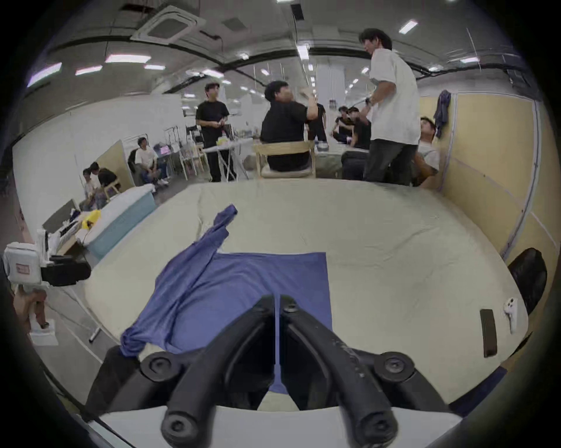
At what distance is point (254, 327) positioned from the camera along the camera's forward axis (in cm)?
7.0

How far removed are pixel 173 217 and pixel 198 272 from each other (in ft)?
1.693

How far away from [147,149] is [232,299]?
3985 millimetres

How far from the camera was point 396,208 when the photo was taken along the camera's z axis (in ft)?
2.232

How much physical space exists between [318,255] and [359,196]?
1.650 ft

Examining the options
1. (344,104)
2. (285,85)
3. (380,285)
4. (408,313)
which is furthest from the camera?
(344,104)

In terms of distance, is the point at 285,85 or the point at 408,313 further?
the point at 285,85

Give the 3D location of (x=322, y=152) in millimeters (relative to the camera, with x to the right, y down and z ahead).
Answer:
(515, -888, 1886)

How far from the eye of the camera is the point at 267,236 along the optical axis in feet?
1.956

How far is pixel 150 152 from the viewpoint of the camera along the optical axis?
8.784 feet

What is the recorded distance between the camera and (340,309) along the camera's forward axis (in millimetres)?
339

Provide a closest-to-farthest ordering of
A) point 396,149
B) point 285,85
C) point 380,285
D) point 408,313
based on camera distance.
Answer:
point 408,313 < point 380,285 < point 396,149 < point 285,85

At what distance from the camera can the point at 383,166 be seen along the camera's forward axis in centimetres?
93.6

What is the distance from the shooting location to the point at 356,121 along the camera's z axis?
214.1cm

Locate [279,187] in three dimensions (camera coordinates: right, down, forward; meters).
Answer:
(-0.006, -0.229, 0.996)

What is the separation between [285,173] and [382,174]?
80.0 centimetres

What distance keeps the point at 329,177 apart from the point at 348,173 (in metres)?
0.784

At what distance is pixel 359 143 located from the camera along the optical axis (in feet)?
7.566

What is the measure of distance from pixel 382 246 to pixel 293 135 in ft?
3.838

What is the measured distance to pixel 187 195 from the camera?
105.6 cm

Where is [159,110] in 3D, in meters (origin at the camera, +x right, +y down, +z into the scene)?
(-4.246, -4.012, 3.829)

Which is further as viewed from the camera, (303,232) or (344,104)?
(344,104)

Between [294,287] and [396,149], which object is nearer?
[294,287]
